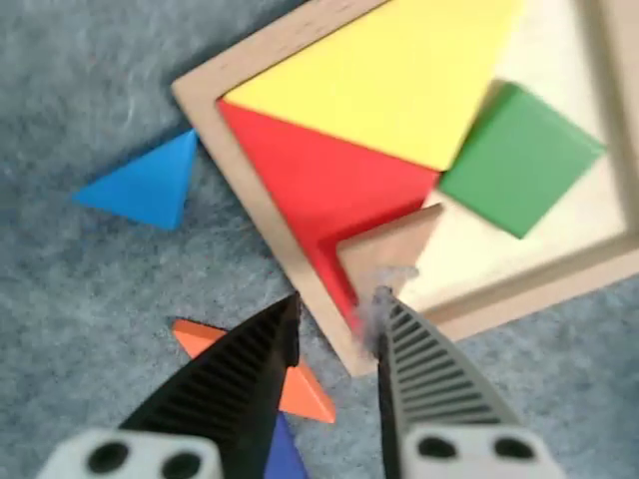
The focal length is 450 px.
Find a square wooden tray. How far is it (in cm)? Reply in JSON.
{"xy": [205, 89], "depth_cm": 12.7}
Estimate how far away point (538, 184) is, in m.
0.13
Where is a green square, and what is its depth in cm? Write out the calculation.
Pixel: (519, 160)
Endpoints: (471, 130), (561, 196)
Span in the image = √((561 − 471)² + (196 − 130)²) = 112 px
Physical span ≈ 3.4 cm
Depth = focal length × physical span ÷ span in the image = 450 × 3.4 ÷ 112 = 13.7 cm
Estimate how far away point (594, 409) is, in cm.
18.6
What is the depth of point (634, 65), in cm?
12.1
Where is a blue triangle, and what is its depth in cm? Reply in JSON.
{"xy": [145, 185], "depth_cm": 14.1}
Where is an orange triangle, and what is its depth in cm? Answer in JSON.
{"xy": [300, 392], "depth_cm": 17.8}
